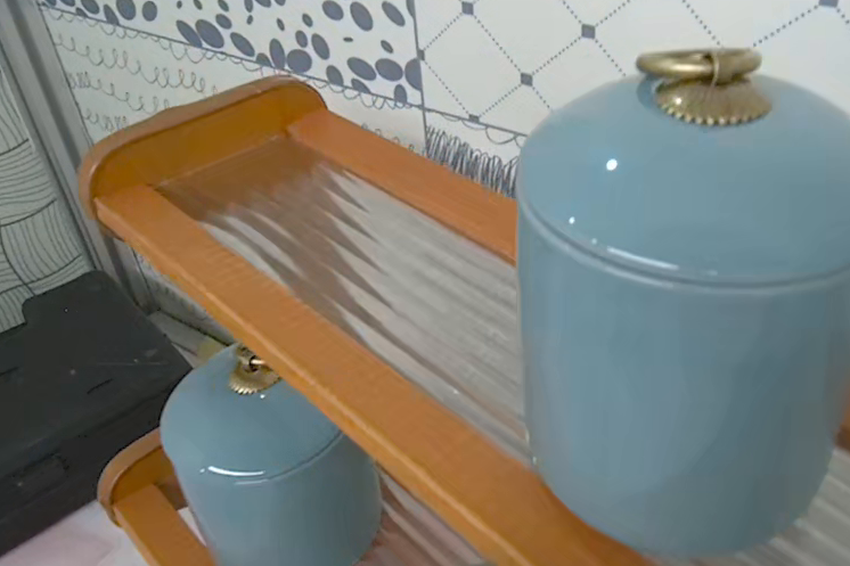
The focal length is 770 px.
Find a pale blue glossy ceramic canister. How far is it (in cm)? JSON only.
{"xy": [712, 203], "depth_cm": 13.0}
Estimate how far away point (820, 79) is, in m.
0.305
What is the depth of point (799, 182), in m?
0.132
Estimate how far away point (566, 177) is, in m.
0.141
